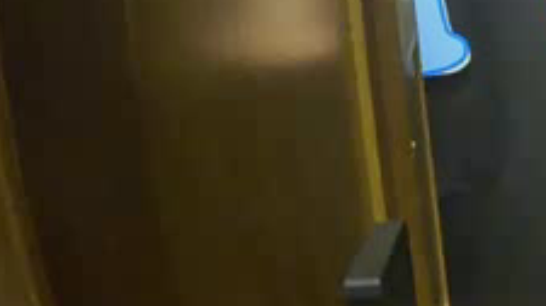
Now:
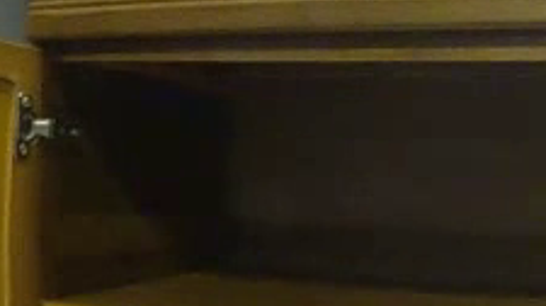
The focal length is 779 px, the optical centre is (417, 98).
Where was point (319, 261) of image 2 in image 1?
out of view
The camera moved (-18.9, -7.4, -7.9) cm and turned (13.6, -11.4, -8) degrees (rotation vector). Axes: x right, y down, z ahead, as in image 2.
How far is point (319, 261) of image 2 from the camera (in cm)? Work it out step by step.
In image 1: out of view, so can't triangulate
Depth ≈ 87.7 cm
